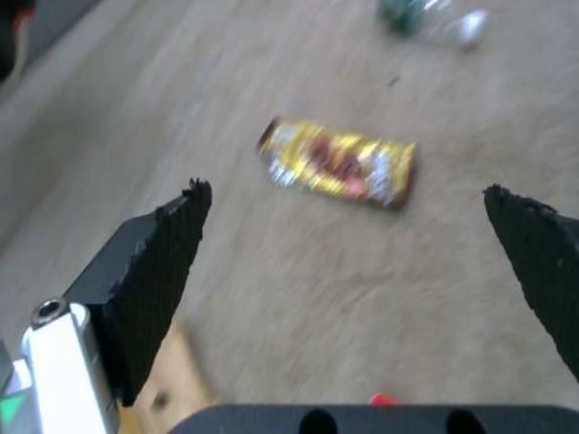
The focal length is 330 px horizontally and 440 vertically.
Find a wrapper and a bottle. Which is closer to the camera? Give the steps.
Wrapper: pixel (339, 162), depth ~ 40.8 cm
Bottle: pixel (430, 7), depth ~ 47.3 cm
Comparison: 40.8 < 47.3
Closer: wrapper
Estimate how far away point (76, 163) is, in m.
0.544
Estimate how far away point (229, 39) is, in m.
0.634
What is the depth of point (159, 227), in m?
0.087
